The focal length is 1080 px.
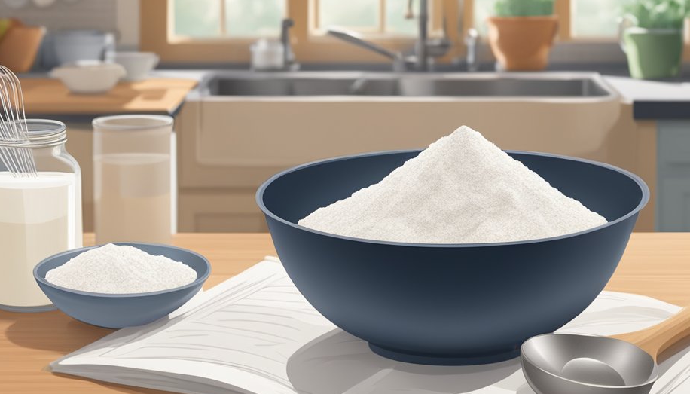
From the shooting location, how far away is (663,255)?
1.28 meters

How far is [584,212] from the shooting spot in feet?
3.10

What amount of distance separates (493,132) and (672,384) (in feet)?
6.75

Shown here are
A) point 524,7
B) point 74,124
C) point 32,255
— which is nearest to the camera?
point 32,255

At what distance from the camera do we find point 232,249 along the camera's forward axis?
4.30 feet

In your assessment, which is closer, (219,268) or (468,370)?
(468,370)

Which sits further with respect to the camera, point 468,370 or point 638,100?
point 638,100

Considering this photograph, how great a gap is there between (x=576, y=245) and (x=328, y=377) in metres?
0.22

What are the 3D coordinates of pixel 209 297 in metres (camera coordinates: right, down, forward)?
(-0.13, 0.10, 1.08)

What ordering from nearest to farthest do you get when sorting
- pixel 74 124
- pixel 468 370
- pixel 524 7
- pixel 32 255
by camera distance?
pixel 468 370, pixel 32 255, pixel 74 124, pixel 524 7

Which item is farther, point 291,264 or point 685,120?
point 685,120

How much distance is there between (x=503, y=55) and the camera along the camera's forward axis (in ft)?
11.5

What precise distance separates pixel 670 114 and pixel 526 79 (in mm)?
730

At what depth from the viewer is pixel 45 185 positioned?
41.5 inches

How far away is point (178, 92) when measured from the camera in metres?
3.01

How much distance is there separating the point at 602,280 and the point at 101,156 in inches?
23.2

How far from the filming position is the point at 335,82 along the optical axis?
139 inches

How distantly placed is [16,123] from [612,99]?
2.05 meters

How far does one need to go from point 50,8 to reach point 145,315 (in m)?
2.88

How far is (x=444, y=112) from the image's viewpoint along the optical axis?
9.46ft

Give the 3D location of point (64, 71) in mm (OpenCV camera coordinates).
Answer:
(-742, -331, 2875)

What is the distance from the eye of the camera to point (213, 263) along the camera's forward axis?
1.24 metres

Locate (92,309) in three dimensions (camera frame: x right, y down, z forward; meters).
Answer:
(-0.23, 0.10, 0.97)
